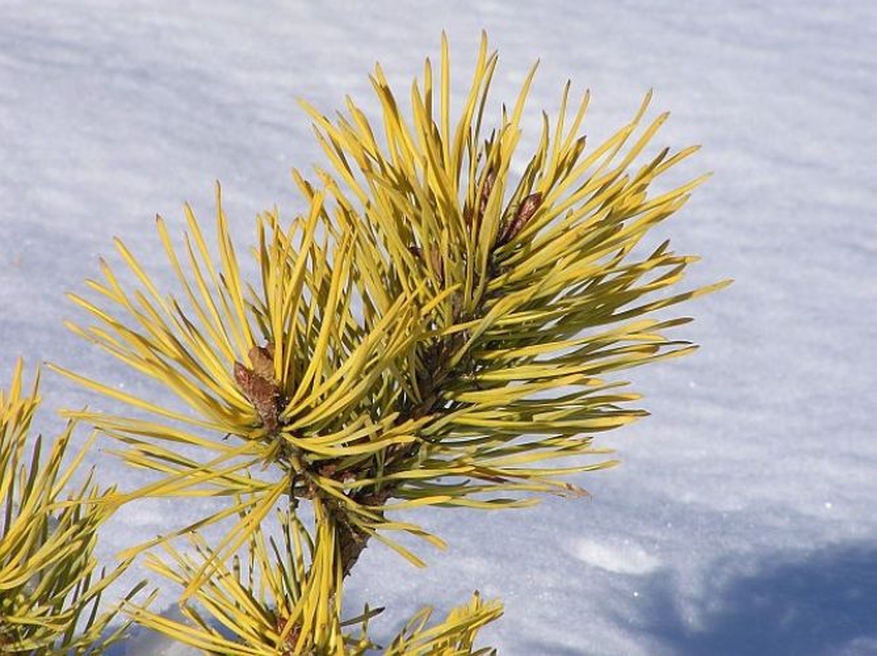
Judge whether the reddish brown bud scale at <260, 385> lies more than 70 cm away from the camera. Answer: nope
If I drew a straight line from the reddish brown bud scale at <260, 385> to point <297, 386>, how long would it be, in centimeters? Answer: Roughly 1.3 cm in a straight line.
Point <234, 402> is how far from the camera, in centimeters? Answer: Close to 30.0 cm.
In this picture, how far from the camera is point <489, 268>, in centimeters? Answer: Depth: 31.9 cm.
What's the camera depth reading for point <297, 386>, in centimeters? Answer: 30.5 cm.
What is the distance between the camera and point <348, 539>, in centimeters? Answer: The depth is 33.1 cm.
Distance between point <234, 402> and point <489, 268> please
Give it in centimeters. Answer: About 5.2 cm, straight-line.
